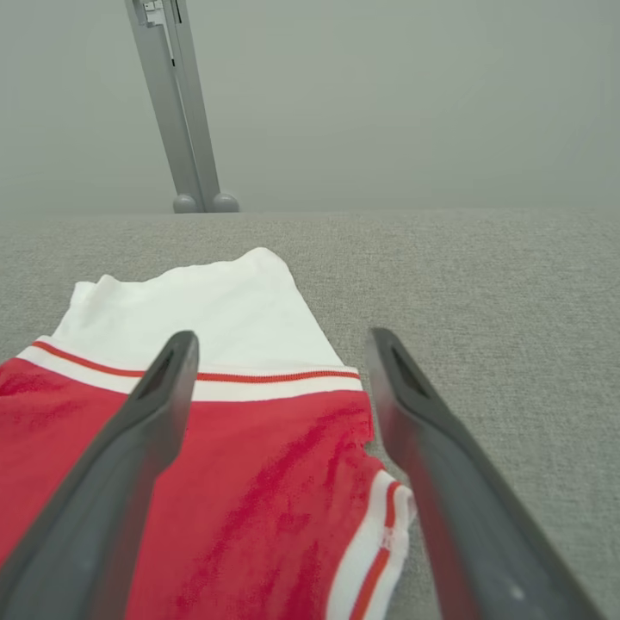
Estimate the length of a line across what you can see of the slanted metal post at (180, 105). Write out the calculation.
Real span: about 7.3 cm
Endpoints: (154, 112), (203, 100)
Span in pixels = sqrt((203 - 154)^2 + (112 - 100)^2) = 50 px
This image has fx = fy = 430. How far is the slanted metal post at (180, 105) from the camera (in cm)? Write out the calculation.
Depth = focal length * real span / span in pixels = 430 * 7.3 / 50 = 62.8 cm
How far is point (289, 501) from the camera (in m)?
0.149
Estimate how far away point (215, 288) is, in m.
0.254
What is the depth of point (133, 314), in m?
0.243
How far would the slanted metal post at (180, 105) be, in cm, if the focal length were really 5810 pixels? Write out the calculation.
Depth = focal length * real span / span in pixels = 5810 * 7.3 / 50 = 848.3 cm
